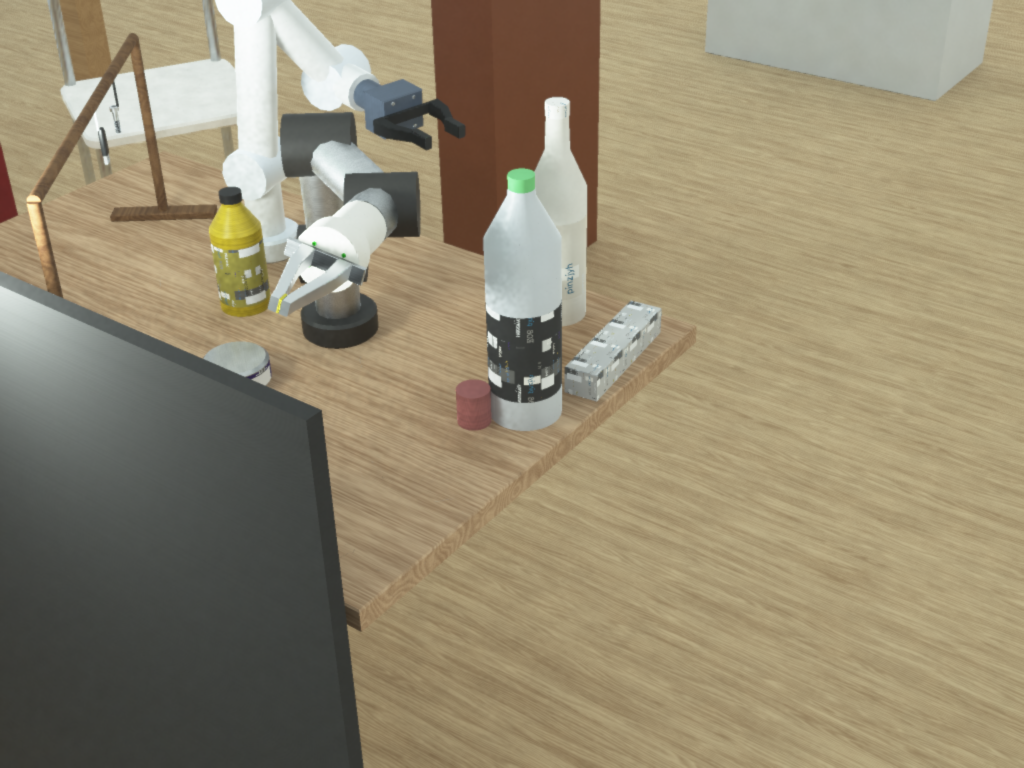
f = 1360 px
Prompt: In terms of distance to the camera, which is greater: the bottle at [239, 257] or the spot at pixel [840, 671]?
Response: spot at pixel [840, 671]

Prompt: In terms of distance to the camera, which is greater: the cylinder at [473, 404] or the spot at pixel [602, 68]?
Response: spot at pixel [602, 68]

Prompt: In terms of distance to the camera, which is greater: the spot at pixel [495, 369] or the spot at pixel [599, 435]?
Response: spot at pixel [599, 435]

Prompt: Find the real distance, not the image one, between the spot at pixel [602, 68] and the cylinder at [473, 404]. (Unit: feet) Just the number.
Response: 11.2

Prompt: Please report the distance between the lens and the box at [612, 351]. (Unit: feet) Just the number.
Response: 5.5

